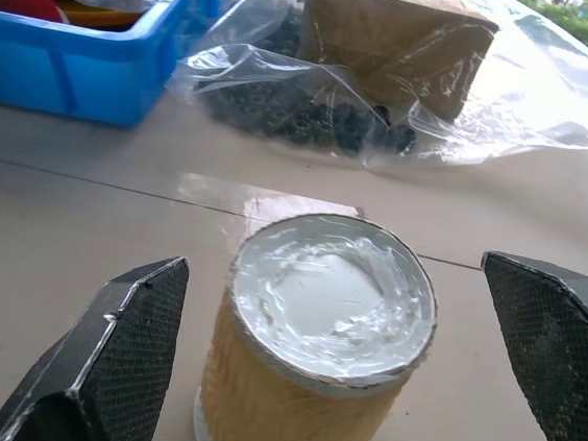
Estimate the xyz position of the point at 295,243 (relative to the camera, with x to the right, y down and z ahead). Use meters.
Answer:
(0.000, 0.006, 0.108)

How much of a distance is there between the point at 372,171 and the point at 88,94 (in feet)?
0.596

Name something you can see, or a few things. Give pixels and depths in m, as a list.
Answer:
- cup [321, 359]: 0.087 m

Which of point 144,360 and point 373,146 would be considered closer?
point 144,360

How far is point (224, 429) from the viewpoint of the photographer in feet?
0.390

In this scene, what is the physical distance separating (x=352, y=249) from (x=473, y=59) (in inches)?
9.09

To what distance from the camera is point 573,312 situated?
0.067 m

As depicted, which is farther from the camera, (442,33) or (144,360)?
(442,33)

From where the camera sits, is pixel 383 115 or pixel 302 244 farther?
pixel 383 115

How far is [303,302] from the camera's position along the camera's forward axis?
0.097m

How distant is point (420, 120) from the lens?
0.946ft

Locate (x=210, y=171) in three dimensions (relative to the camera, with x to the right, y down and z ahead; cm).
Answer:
(-5.2, -3.0, 25.4)

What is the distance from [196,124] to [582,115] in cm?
26.8

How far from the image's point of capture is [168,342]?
0.284 feet

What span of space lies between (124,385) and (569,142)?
11.87 inches

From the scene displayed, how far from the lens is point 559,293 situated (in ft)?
0.233

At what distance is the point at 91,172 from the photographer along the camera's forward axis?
238mm

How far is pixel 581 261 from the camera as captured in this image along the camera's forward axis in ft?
0.791
